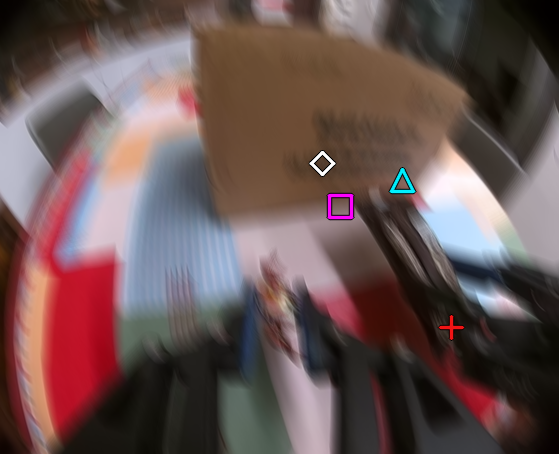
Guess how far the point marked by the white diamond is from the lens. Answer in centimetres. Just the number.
14.6
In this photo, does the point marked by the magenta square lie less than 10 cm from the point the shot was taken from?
no
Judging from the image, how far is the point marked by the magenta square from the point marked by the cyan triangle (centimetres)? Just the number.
7.4
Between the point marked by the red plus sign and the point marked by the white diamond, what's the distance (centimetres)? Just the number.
13.4
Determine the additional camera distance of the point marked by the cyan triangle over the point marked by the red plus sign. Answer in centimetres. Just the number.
11.5
